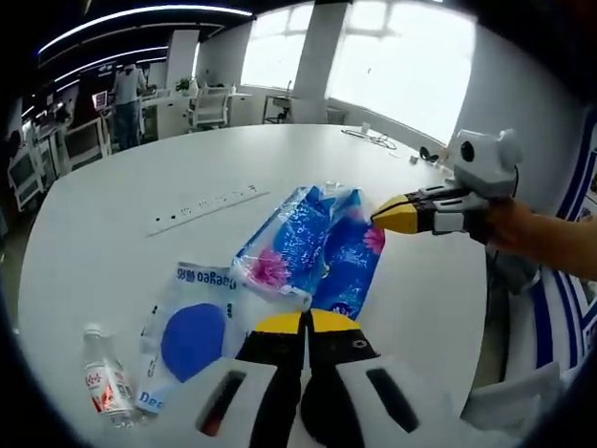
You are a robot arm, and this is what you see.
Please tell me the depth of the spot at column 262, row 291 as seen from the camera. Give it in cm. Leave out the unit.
12.7

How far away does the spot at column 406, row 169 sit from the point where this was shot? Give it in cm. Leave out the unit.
87.3

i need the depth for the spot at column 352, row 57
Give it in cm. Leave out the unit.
189.8

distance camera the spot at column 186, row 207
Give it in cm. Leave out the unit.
36.4

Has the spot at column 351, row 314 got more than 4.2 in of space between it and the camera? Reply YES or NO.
YES

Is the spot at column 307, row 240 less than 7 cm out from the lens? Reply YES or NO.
NO

